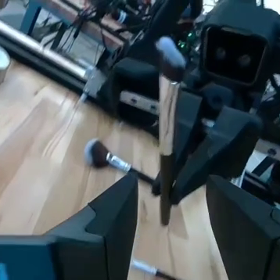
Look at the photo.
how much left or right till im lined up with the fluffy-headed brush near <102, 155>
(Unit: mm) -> 98 mm to the left, more or less.
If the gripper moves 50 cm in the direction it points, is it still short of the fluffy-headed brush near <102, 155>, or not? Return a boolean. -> False
